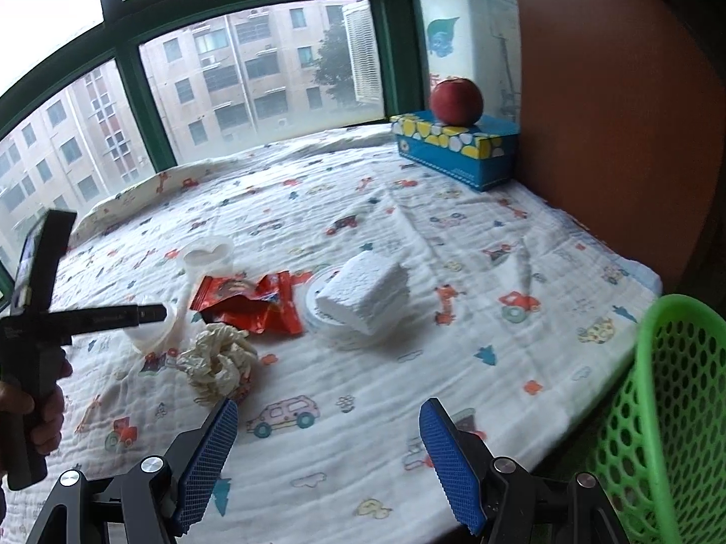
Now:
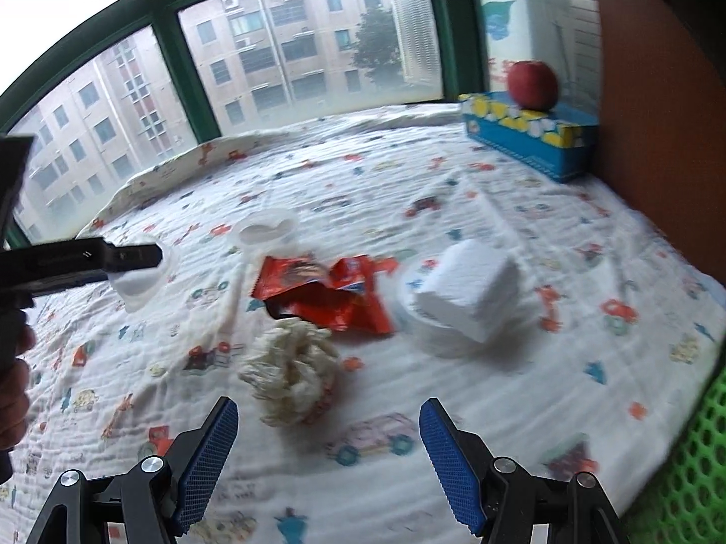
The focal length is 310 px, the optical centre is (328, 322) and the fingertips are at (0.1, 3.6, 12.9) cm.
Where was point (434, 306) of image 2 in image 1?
[329, 308]
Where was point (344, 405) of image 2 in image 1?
[261, 391]
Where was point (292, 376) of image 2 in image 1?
[216, 367]
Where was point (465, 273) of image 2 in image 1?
[355, 279]
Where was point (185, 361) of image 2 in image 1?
[142, 365]
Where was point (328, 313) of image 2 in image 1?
[250, 319]
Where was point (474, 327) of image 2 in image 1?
[362, 323]
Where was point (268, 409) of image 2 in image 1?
[199, 392]
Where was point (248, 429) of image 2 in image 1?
[191, 412]
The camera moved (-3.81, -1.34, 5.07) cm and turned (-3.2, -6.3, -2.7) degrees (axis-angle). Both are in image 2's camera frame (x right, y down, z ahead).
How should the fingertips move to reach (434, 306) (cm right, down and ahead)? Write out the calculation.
In image 1: (329, 308)
Lens distortion: small
Corrected for the turn = (329, 308) rotated by (3.2, 6.3, 2.7) degrees = (364, 291)
Parallax in x = 364 − 434 = -70 px
Pixels from centre = 364 − 328 = 36 px
Depth = (focal length × move right − pixels from centre × move ahead) ÷ parallax = (310 × (-3.81) − 36 × 5.07) ÷ (-70) = (-1181.1 − 182.52) ÷ (-70) = -1363.62 ÷ (-70) = 19.5 cm
Right of the camera ≈ 6.9 cm
Down from the camera ≈ -1.0 cm
Offset = (right, down, depth) − fingertips = (6.9, -1.0, 19.5) − (0.1, 3.6, 12.9) = (6.8, -4.6, 6.6) cm
Would closing now pinch that exact spot? no
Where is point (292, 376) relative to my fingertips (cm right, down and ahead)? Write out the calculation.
In image 1: (216, 367)
Lens distortion: too large to triangulate
Estimated depth ≈ 16.8 cm
Right of the camera = (x − centre x) × depth ÷ focal length = (292 − 328) × 16.8 ÷ 310 = -2.0 cm
Down from the camera = (y − centre y) × depth ÷ focal length = (376 − 322) × 16.8 ÷ 310 = 2.9 cm
Offset = (right, down, depth) − fingertips = (-2.0, 2.9, 16.8) − (0.1, 3.6, 12.9) = (-2.1, -0.7, 3.9) cm
Would closing now pinch that exact spot? no
